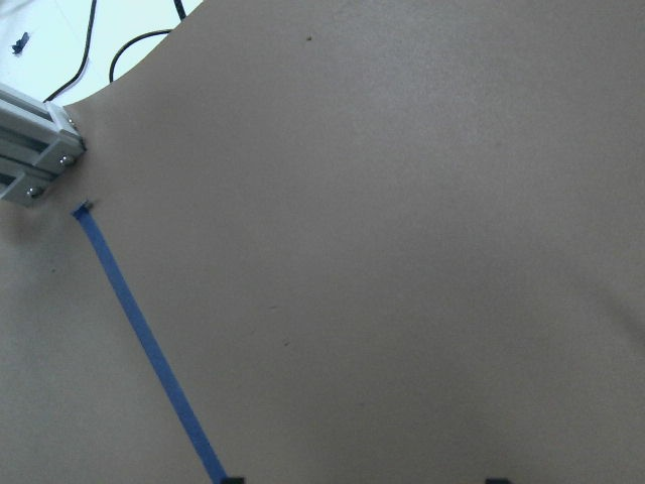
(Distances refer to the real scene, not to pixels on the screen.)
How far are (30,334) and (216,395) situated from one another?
0.15 m

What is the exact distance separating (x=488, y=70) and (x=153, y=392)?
0.26 meters

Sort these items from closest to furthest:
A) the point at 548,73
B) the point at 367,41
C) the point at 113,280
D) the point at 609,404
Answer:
the point at 609,404, the point at 548,73, the point at 367,41, the point at 113,280

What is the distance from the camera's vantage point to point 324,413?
24.2 cm

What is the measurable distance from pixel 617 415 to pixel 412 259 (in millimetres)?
112

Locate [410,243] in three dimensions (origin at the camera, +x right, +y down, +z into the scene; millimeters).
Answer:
(45, 2, 242)

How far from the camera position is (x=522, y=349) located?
217mm

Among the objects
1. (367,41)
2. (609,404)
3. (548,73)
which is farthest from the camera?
(367,41)

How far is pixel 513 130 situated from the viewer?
0.23 m

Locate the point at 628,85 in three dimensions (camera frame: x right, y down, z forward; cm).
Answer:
(14.4, -7.4, 22.0)

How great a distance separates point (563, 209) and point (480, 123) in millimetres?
59

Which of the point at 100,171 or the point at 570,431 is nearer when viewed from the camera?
the point at 570,431

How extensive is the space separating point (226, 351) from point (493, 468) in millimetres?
149

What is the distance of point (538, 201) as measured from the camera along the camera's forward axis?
0.737 feet

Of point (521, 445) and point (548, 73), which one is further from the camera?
point (548, 73)

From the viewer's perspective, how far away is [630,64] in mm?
221

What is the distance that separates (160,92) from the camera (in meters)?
0.31

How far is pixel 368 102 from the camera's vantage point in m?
0.26

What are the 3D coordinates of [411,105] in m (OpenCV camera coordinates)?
(0.048, -0.073, 0.253)

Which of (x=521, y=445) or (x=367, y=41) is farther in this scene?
(x=367, y=41)

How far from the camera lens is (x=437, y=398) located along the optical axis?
225 mm

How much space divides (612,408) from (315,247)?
157 millimetres

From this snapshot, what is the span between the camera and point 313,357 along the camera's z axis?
0.25 m
